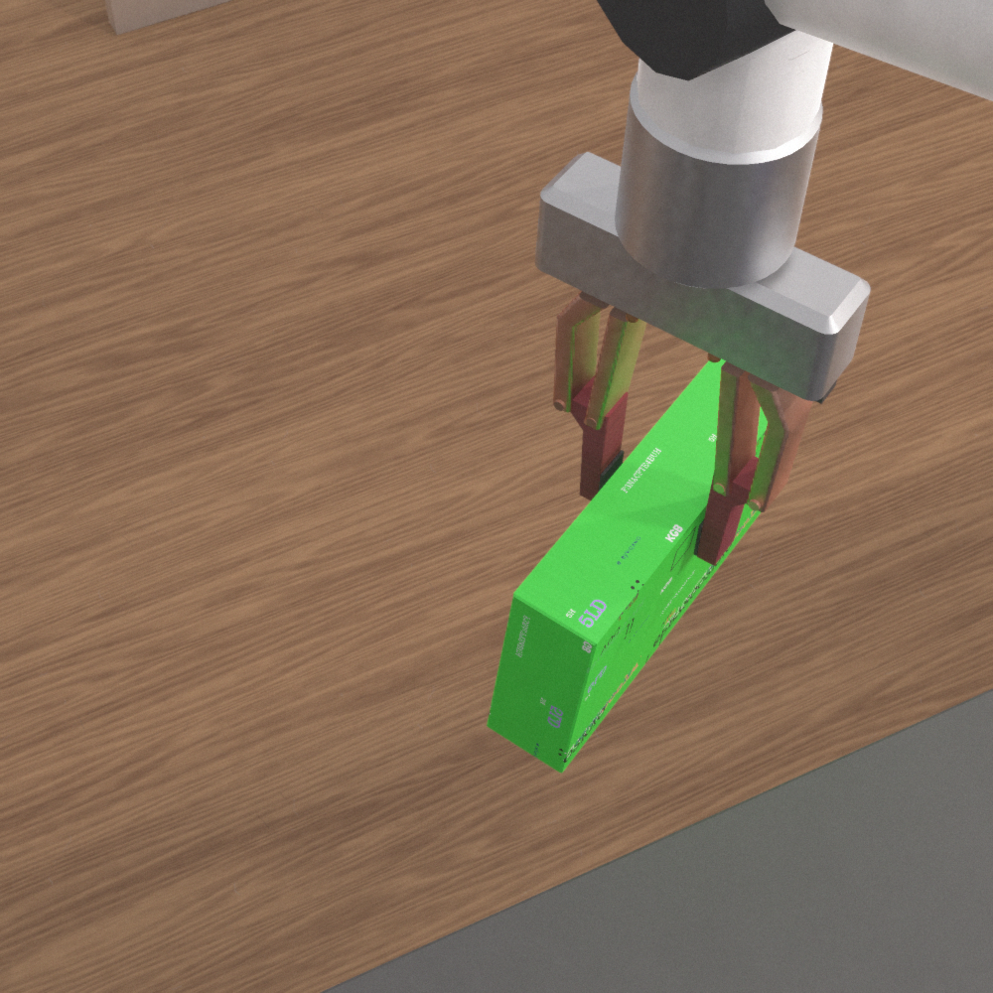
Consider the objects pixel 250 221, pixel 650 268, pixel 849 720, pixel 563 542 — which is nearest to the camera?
pixel 650 268

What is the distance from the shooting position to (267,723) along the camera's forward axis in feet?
6.556

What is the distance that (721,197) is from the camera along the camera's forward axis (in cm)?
64.9

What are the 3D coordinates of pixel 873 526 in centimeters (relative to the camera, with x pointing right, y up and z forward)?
(39.8, -3.2, 214.6)

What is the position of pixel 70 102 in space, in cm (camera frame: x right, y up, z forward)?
(-54.5, 50.3, 259.6)

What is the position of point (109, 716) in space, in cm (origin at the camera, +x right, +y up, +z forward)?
(-38.2, -21.7, 200.5)

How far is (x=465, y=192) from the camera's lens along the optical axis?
2482mm

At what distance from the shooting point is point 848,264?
2.396 meters

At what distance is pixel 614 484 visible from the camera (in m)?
0.792

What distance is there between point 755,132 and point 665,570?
211 millimetres

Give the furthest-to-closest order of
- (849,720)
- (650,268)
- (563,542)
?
(849,720), (563,542), (650,268)

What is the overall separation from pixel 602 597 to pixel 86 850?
126.3cm

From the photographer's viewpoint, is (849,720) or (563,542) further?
(849,720)

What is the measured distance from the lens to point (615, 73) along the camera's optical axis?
262.1cm

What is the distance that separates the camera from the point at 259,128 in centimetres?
256.0

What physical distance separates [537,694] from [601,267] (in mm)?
174

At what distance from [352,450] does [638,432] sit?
315 mm

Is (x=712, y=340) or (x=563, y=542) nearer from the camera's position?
(x=712, y=340)

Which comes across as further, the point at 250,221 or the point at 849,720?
the point at 250,221

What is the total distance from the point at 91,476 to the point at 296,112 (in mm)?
627

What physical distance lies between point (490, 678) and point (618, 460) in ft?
4.032

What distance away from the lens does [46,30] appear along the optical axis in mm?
2690

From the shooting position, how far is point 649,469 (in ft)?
2.621
